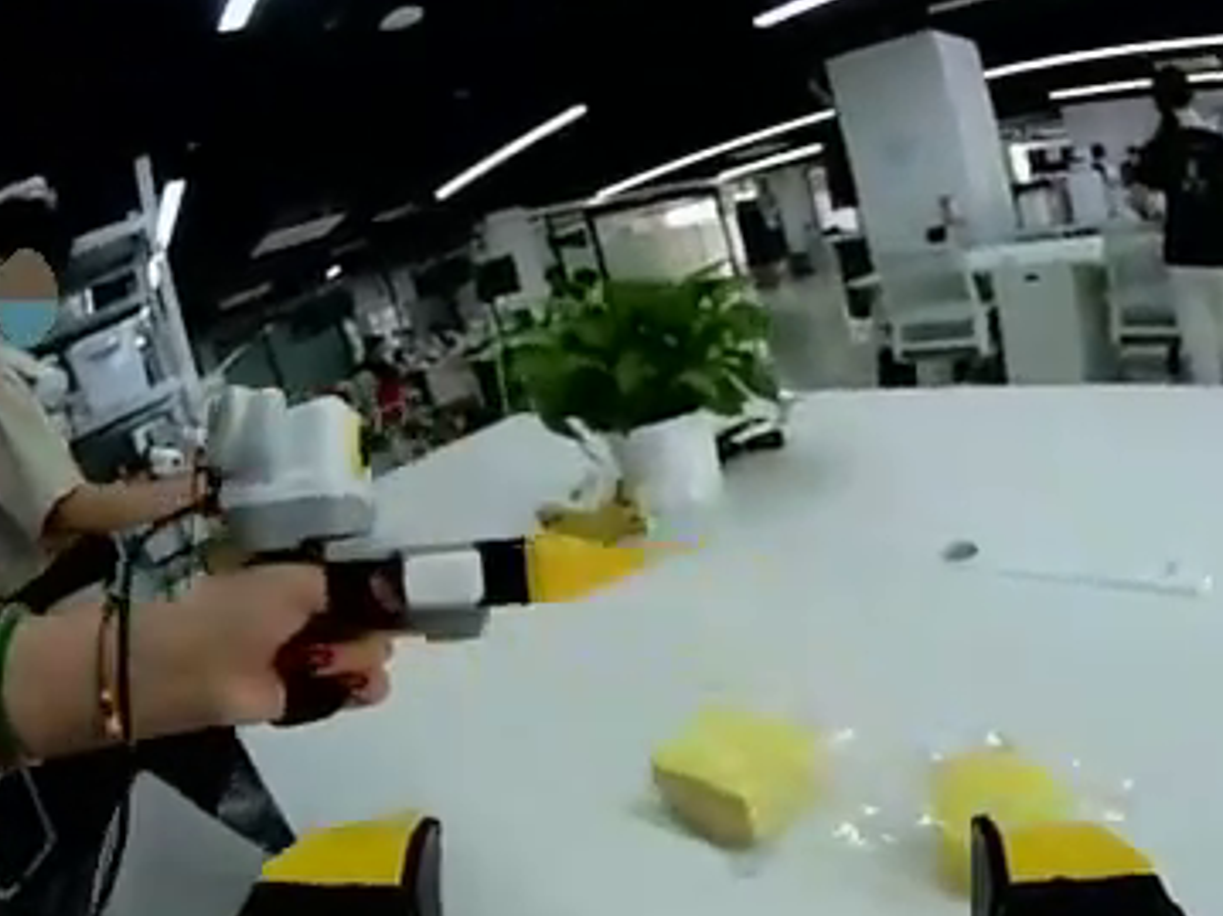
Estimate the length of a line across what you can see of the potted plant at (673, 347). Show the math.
True span ≈ 27.4 cm
Edge pixels: (600, 434), (730, 281)
Span in the image = sqrt((730 - 600)^2 + (434 - 281)^2) = 201 px
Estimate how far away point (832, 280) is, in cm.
550.2
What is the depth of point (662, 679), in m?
0.612
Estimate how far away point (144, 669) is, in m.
0.230
